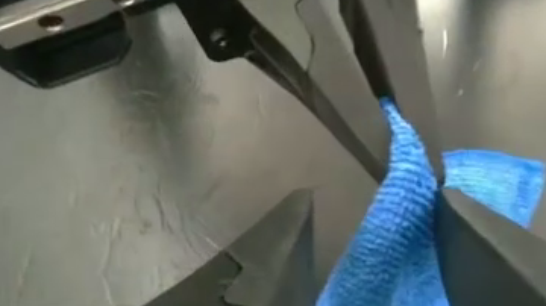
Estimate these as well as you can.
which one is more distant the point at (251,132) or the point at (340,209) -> point at (251,132)
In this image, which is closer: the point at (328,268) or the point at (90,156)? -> point at (328,268)
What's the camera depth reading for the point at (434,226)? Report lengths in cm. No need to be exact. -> 10
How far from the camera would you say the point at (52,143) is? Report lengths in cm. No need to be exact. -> 29
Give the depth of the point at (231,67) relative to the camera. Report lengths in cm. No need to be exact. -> 33
